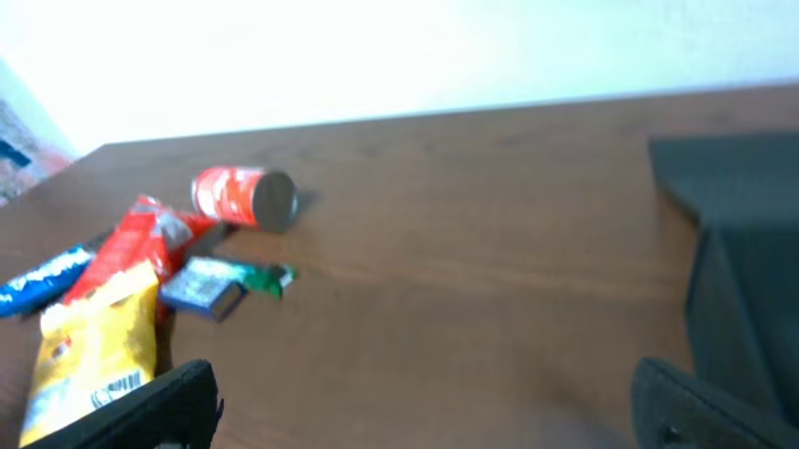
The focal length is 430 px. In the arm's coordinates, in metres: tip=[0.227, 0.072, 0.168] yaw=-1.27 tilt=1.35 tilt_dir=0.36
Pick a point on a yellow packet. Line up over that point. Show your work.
Yellow packet: at (95, 364)
Going straight down, the gripper lands: below the picture
Offset right in the picture ≈ -0.304 m
Offset up in the picture ≈ 0.152 m
Picture right, in the arm's axes = (cos(yaw), sin(yaw)) = (cos(-1.27), sin(-1.27)) = (0.296, -0.955)
Picture up, in the arm's axes = (-sin(yaw), cos(yaw)) = (0.955, 0.296)
Move = offset right × picture right + offset up × picture up = -0.304 × (0.296, -0.955) + 0.152 × (0.955, 0.296) = (0.055, 0.335) m
Goal = tip + move = (0.227, 0.072) + (0.055, 0.335) = (0.282, 0.407) m
Distance to move = √(0.055² + 0.335²) = 0.339 m
Lined up before the move (within 0.02 m)? 0.339 ≥ 0.02, so no
